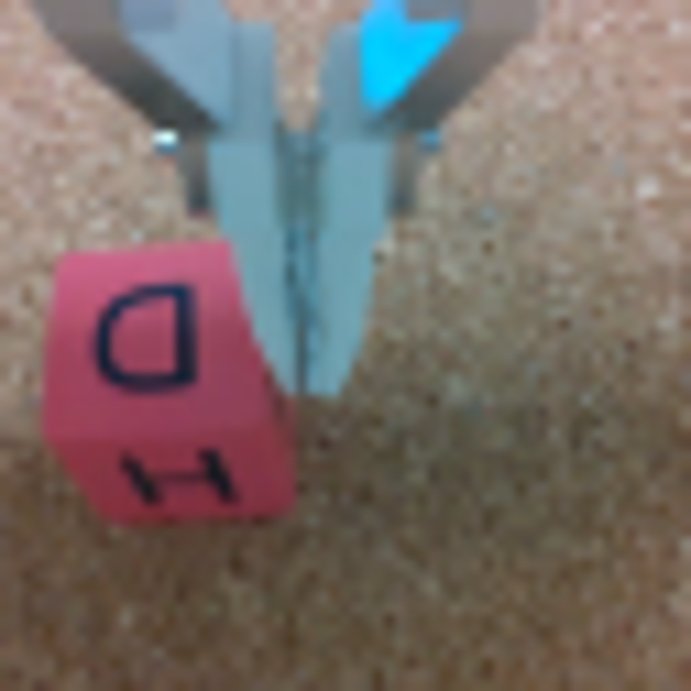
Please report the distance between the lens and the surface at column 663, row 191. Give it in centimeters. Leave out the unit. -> 23.2
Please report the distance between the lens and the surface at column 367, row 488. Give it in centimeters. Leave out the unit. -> 20.6
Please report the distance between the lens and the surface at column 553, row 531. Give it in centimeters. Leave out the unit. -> 19.9
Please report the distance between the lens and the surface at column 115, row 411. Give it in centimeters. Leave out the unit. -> 17.7
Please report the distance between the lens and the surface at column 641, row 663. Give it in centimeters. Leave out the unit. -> 18.7
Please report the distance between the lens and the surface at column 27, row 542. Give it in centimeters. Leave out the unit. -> 20.5
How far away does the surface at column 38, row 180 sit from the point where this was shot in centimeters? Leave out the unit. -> 24.5
